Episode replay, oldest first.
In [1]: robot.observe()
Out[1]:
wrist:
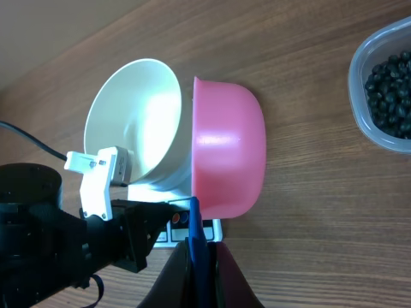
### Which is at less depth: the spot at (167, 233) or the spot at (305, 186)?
the spot at (305, 186)

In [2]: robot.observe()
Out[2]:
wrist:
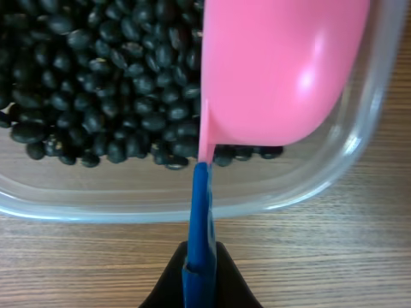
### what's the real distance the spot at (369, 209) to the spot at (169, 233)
6.0 in

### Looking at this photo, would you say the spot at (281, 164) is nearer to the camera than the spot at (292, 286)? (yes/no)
yes

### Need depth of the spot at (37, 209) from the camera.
4.2 in

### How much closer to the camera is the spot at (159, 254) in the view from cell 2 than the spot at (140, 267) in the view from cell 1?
2.4 in

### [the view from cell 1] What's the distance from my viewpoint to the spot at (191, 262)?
3.0 in

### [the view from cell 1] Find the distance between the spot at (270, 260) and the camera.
12.6 in

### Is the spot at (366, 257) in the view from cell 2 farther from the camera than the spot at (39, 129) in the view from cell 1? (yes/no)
no

